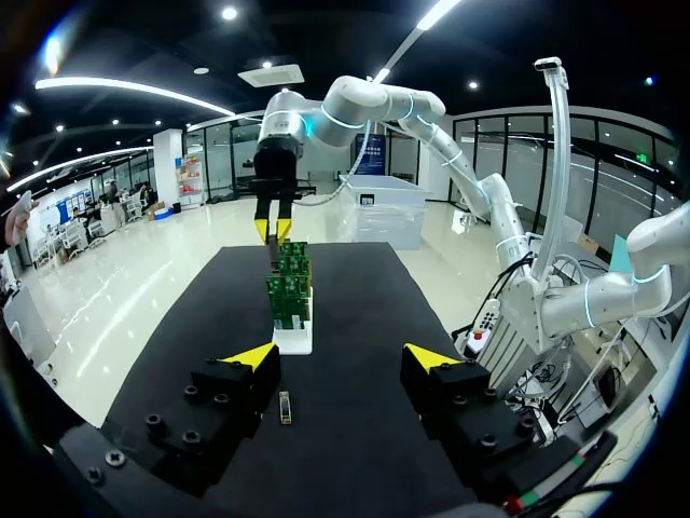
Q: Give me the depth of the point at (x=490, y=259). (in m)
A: 2.72
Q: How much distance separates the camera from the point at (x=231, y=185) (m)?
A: 5.18
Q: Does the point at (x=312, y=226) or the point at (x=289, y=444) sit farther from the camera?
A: point at (x=312, y=226)
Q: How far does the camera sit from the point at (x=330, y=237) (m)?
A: 3.11
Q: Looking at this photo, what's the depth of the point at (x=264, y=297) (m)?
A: 0.56
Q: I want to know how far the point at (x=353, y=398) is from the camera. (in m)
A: 0.32
